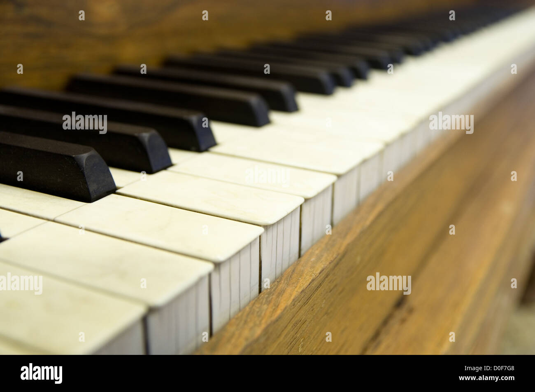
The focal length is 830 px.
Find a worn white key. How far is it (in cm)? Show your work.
Position in the image: (180, 241)
Opposite edges: (87, 204), (257, 273)
Size in pixels = sqrt((257 - 87)^2 + (273 - 204)^2) = 183 px
Physical size ≈ 5.5 cm
Depth = focal length * physical size / size in pixels = 830 * 5.5 / 183 = 24.9 cm
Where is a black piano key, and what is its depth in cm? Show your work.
Position in the image: (178, 97)
Opposite edges: (69, 80), (268, 109)
Size in pixels = sqrt((268 - 69)^2 + (109 - 80)^2) = 201 px
Physical size ≈ 8.8 cm
Depth = focal length * physical size / size in pixels = 830 * 8.8 / 201 = 36.3 cm
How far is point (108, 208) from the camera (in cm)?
25.9
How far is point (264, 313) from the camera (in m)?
0.25
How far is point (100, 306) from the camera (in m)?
0.21
